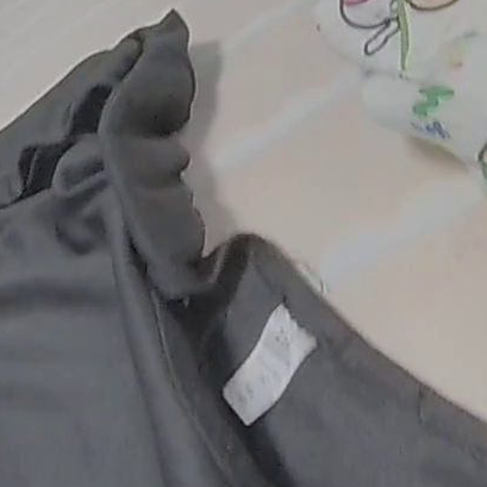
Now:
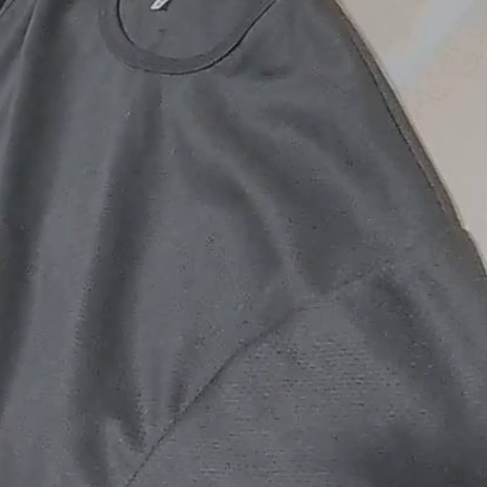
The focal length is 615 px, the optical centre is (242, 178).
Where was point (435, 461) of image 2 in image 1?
out of view
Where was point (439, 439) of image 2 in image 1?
out of view
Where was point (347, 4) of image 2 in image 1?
out of view
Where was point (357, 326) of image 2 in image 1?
out of view
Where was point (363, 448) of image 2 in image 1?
out of view
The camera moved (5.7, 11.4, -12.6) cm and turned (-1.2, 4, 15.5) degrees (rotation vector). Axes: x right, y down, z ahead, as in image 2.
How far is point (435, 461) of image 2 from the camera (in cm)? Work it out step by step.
Match in image 1: out of view, so can't triangulate
Estimated depth ≈ 14.6 cm
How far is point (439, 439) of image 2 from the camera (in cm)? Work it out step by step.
Match in image 1: out of view, so can't triangulate
Estimated depth ≈ 14.6 cm
